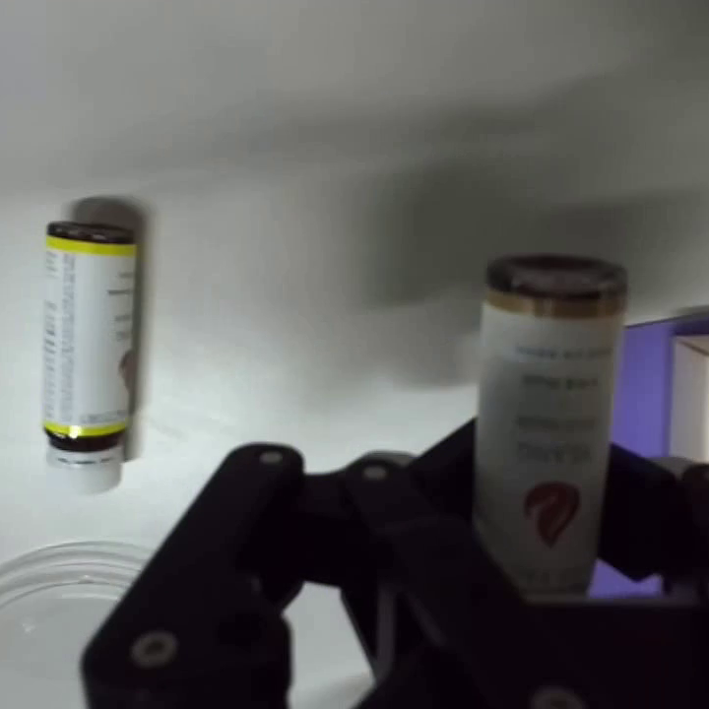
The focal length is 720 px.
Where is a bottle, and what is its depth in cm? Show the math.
Location: (90, 249)
Edges: (87, 491), (91, 225)
Size in pixels = sqrt((91 - 87)**2 + (491 - 225)**2) = 266 px
Physical size ~ 8.1 cm
Depth = focal length * physical size / size in pixels = 720 * 8.1 / 266 = 21.9 cm
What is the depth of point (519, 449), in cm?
13.1
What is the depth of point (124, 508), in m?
0.239
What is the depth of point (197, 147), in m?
0.214
